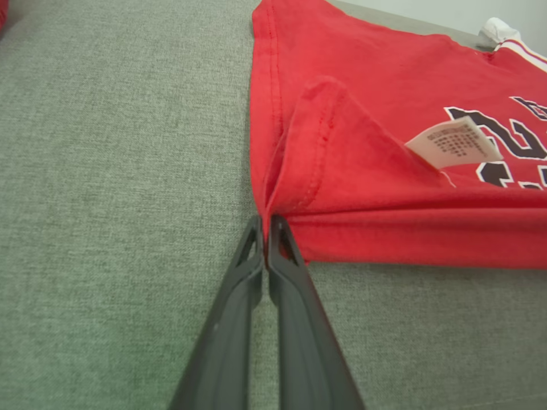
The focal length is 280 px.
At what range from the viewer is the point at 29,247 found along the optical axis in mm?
99

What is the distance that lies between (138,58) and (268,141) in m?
0.10

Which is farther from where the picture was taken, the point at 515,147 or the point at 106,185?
the point at 515,147

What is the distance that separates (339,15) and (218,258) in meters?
0.22

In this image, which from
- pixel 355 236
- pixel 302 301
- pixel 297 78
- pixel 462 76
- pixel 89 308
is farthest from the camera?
pixel 462 76

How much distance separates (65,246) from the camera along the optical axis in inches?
4.03

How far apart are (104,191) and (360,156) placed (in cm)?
11.5

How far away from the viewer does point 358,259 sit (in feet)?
0.39

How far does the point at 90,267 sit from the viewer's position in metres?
0.10

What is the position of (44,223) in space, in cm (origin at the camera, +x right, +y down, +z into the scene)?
(-9.1, 0.7, 10.4)

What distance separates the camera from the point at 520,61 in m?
0.26

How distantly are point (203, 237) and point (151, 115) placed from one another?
71 mm

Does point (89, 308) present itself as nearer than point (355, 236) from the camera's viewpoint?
Yes

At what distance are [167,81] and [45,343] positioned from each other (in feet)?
0.44

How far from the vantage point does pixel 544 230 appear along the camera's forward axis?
0.13 meters

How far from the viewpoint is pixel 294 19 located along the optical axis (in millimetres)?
196

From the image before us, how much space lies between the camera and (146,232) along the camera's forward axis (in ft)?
0.36

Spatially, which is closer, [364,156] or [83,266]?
[83,266]

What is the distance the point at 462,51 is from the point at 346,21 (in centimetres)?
11.8

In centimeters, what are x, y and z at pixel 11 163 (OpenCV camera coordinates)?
(-11.4, -1.8, 11.1)

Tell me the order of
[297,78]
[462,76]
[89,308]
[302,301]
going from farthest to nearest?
[462,76], [297,78], [89,308], [302,301]

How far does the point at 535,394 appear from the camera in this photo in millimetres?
118

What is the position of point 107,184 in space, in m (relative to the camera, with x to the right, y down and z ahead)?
(-0.072, -0.009, 0.116)
